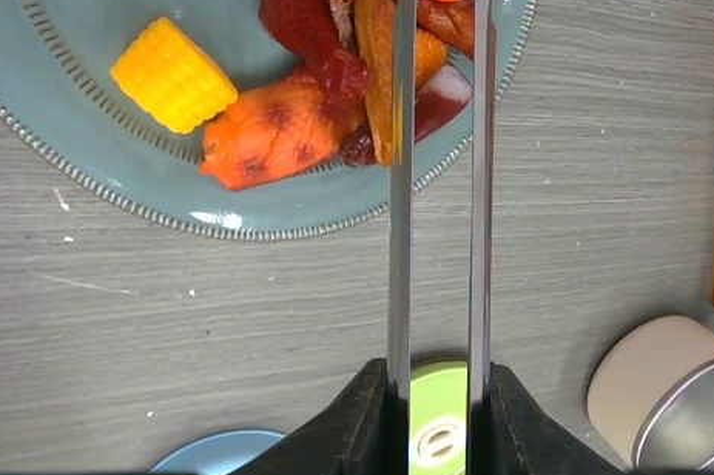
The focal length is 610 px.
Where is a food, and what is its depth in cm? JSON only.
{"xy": [279, 133], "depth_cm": 23.5}
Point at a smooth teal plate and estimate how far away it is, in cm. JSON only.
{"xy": [40, 40], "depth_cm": 19.8}
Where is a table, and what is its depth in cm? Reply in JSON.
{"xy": [178, 333], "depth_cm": 29.1}
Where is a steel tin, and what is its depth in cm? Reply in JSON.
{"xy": [687, 409], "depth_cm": 49.3}
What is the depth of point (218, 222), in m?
0.250
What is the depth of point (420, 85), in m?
0.253
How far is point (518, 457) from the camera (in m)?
0.087
